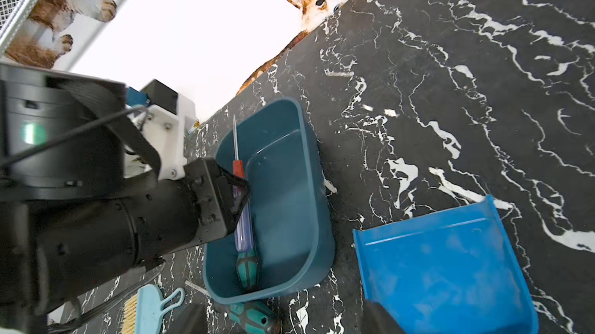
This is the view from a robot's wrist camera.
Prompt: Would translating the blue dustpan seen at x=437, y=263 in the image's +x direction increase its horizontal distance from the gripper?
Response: Yes.

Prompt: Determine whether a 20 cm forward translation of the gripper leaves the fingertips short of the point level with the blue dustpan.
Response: No.

